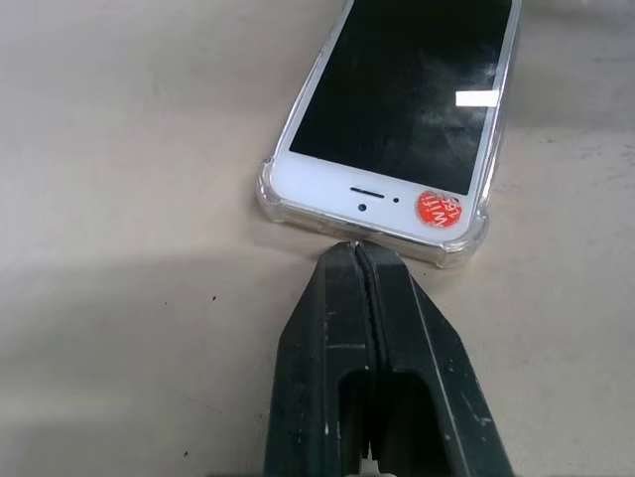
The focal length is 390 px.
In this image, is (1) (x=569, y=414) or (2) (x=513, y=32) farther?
(2) (x=513, y=32)

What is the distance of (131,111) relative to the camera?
12.9 cm

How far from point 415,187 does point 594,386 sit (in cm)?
6.2

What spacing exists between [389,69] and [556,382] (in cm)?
9.6

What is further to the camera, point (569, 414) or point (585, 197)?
point (585, 197)

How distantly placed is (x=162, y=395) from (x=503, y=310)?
8.5cm

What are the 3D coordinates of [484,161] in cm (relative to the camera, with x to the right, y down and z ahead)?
(4.5, -2.1, 10.7)

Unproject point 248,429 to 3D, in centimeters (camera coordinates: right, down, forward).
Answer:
(-1.6, 4.3, 8.8)

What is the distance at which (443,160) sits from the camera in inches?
4.23

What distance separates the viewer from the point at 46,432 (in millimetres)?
90

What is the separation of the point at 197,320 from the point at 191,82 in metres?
0.081

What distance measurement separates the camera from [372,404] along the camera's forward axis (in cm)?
6.2

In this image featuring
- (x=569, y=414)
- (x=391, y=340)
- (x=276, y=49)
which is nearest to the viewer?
(x=391, y=340)

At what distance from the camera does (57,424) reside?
0.298 ft

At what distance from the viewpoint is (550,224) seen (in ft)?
0.350

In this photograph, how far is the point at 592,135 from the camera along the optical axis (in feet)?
0.385

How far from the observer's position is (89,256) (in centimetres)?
10.8
